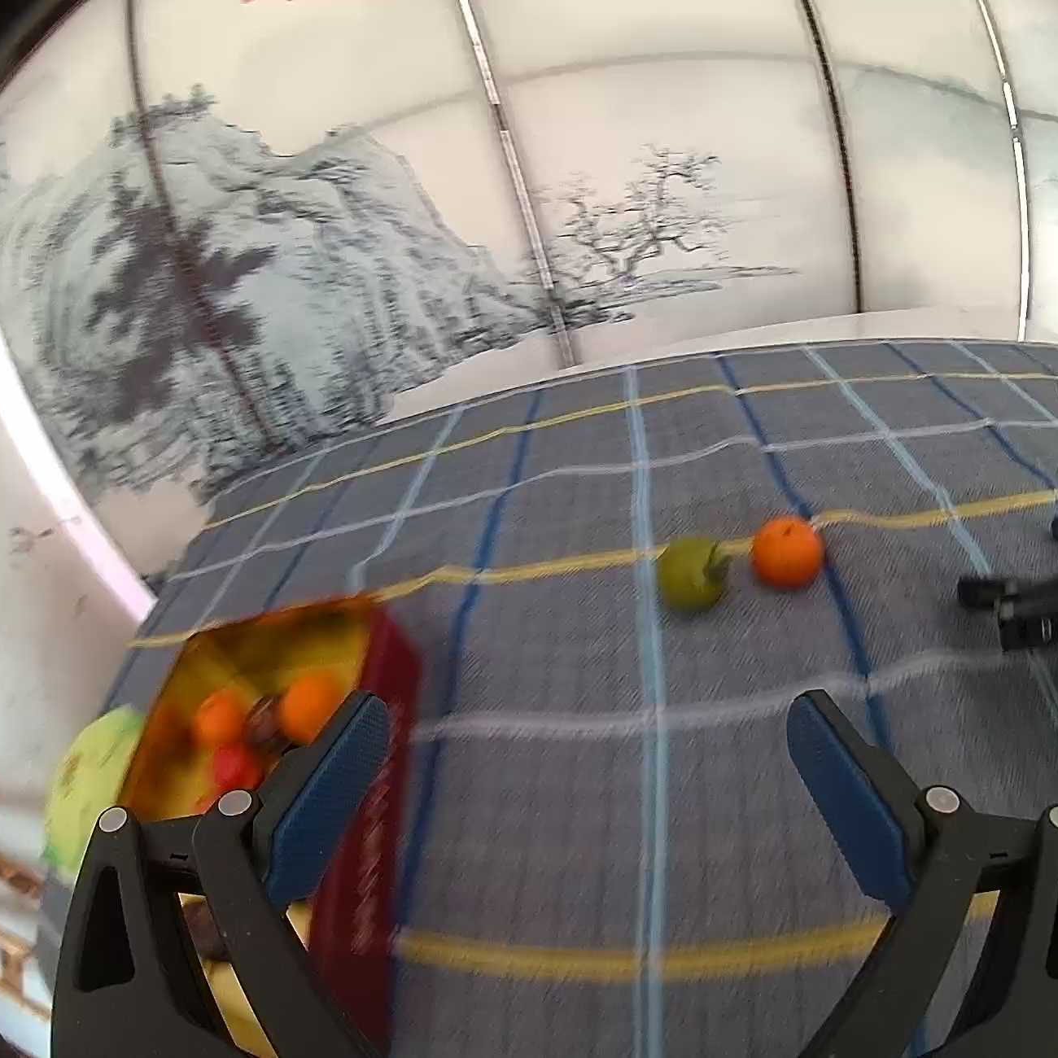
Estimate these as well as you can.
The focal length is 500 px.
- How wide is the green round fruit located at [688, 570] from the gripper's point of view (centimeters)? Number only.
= 3.4
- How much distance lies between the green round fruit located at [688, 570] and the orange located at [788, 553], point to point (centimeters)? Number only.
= 5.2
